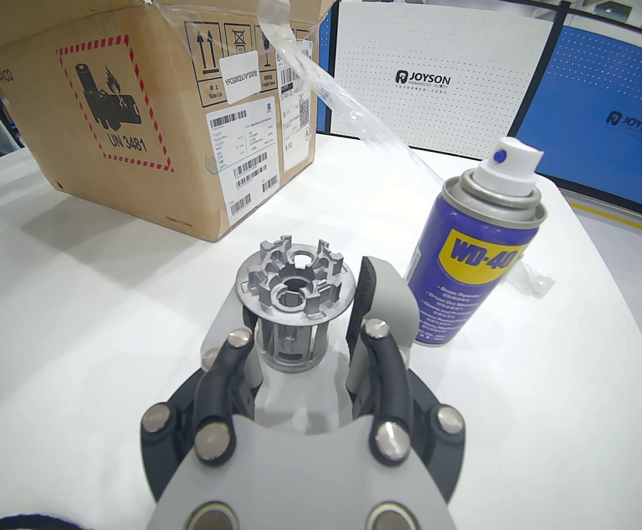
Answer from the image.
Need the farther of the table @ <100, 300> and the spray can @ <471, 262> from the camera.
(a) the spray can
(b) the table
(b)
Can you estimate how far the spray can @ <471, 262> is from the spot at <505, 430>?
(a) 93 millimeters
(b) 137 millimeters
(a)
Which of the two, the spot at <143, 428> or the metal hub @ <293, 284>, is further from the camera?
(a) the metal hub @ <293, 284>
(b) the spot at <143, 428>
(a)
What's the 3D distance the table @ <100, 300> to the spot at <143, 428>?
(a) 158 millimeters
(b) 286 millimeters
(a)
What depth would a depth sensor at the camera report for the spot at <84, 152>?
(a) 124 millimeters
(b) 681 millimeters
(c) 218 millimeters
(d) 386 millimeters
(c)
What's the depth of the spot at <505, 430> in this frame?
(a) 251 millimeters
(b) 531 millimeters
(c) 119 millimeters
(c)
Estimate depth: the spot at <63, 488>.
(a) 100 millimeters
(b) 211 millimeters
(a)
